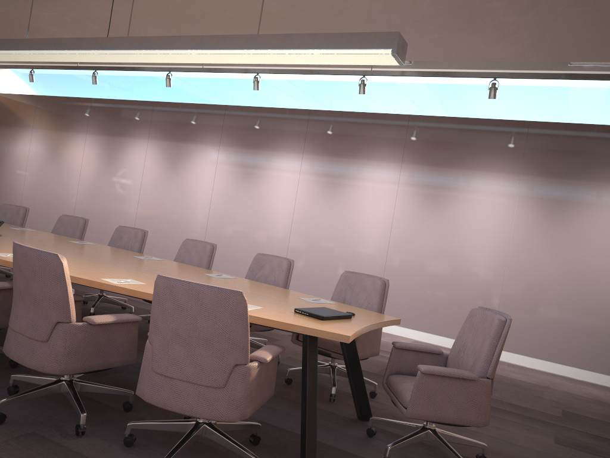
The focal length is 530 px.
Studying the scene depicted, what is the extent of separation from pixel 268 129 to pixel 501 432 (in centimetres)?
575

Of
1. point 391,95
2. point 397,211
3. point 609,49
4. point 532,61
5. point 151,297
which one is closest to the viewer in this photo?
point 151,297

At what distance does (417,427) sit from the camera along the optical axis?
326 centimetres

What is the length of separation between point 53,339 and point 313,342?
140cm

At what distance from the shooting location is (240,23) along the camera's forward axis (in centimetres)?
505

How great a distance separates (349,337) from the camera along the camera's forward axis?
2.80m

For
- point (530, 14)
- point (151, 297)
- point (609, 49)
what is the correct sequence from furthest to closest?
point (609, 49), point (530, 14), point (151, 297)

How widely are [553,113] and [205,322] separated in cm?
607

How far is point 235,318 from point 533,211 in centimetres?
526

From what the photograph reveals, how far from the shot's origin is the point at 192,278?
4.04m

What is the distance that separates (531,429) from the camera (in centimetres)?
412

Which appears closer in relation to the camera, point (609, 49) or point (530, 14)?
point (530, 14)

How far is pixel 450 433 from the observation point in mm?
3257

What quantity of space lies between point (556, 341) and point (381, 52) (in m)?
4.75

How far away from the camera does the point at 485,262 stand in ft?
22.3

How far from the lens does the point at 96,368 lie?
2887 mm

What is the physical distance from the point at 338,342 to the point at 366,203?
3.69m

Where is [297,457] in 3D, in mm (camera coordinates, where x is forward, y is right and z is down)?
(2960, -42, 1280)

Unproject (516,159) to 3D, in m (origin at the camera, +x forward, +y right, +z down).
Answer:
(6.72, 2.69, -0.88)

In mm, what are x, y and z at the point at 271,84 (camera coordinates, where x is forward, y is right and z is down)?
(8751, -548, -2383)

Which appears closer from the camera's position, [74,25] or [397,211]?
[74,25]

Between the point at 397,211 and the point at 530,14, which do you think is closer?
the point at 530,14

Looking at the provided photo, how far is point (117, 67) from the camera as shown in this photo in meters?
8.08
